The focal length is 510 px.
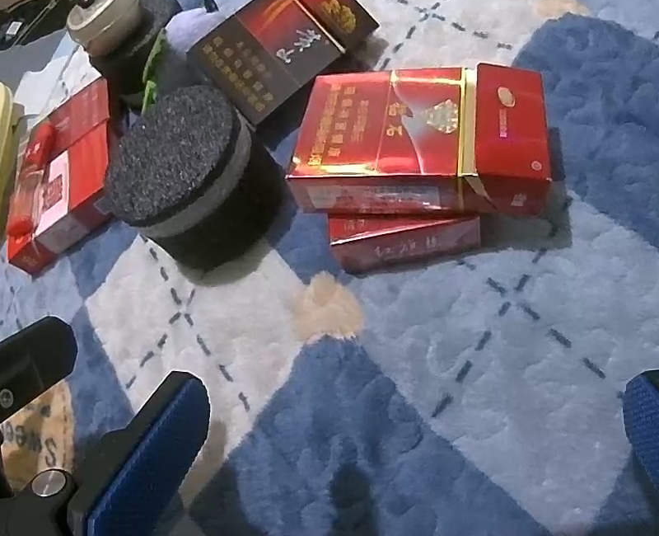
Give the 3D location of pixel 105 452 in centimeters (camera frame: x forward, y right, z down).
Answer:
(8.5, -4.3, 3.5)

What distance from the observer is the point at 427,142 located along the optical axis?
175 mm

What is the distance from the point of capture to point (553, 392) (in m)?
0.160

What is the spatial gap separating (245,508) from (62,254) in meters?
0.195

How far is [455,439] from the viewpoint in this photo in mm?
166

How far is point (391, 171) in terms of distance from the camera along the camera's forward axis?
17.4 cm

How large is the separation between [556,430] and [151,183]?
0.181m

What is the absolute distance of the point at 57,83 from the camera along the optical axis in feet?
1.286

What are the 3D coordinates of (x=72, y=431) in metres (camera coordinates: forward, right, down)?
(0.222, -0.130, 0.082)

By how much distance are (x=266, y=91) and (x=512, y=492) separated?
0.213 meters

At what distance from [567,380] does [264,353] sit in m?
0.119

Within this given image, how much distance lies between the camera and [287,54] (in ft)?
0.819

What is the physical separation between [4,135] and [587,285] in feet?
1.337

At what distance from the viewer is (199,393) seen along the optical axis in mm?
111

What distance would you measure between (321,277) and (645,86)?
17.7 centimetres

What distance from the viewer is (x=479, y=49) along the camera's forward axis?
24.5cm

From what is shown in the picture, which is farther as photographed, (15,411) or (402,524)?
(402,524)

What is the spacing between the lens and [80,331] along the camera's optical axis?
0.822 ft

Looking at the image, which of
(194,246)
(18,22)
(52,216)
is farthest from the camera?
(18,22)

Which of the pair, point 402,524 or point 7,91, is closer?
point 402,524

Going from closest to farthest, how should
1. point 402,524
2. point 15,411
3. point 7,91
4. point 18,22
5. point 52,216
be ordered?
1. point 15,411
2. point 402,524
3. point 52,216
4. point 7,91
5. point 18,22

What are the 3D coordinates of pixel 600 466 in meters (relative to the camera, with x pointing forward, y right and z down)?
(0.142, 0.087, 0.068)

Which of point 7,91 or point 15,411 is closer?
point 15,411
